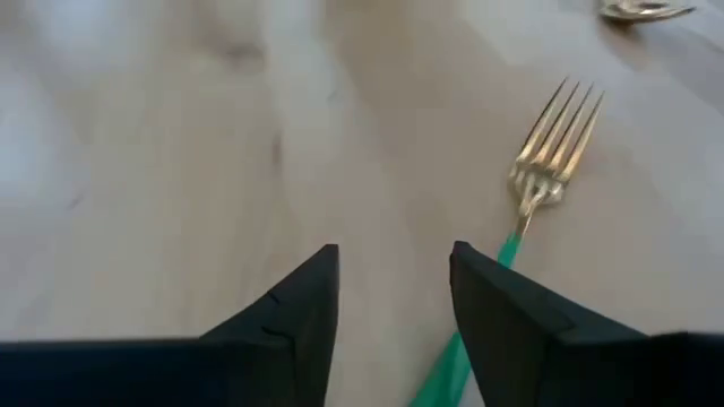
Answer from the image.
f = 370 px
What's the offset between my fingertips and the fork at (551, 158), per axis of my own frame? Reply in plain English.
Move the gripper 3.2 inches right, 0.6 inches up and 3.1 inches forward.

